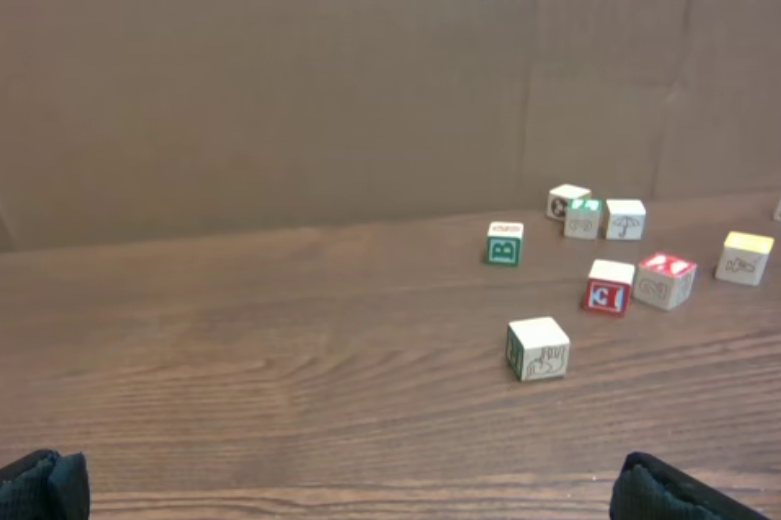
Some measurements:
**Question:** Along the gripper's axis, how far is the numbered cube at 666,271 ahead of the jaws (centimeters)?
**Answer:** Looks like 29.4 cm.

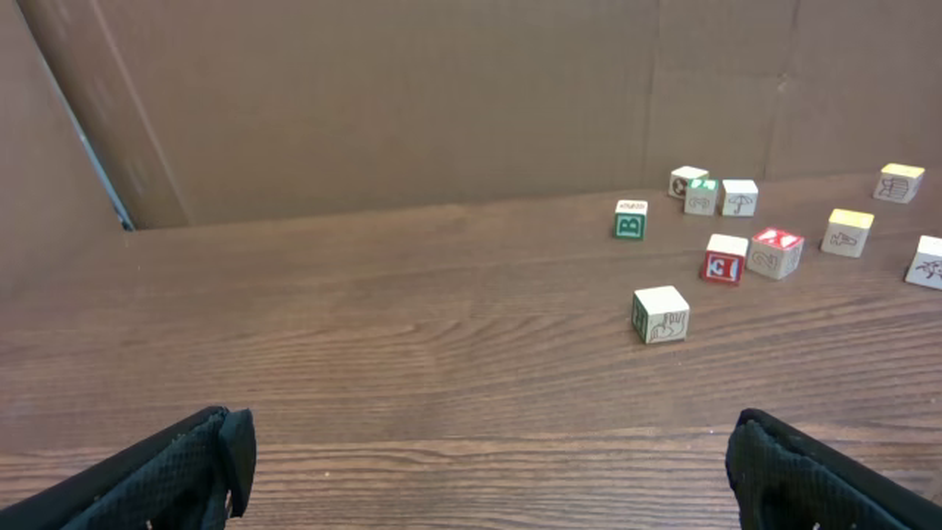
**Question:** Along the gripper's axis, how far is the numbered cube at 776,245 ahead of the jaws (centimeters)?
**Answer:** Looks like 29.3 cm.

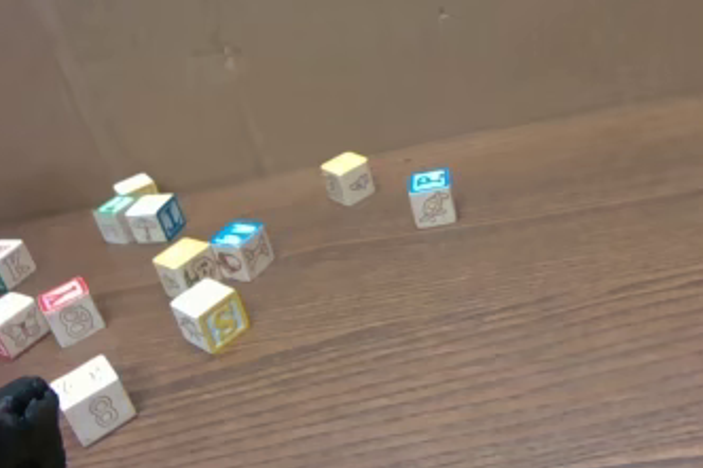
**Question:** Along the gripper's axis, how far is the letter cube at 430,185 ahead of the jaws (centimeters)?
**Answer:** Looks like 36.3 cm.

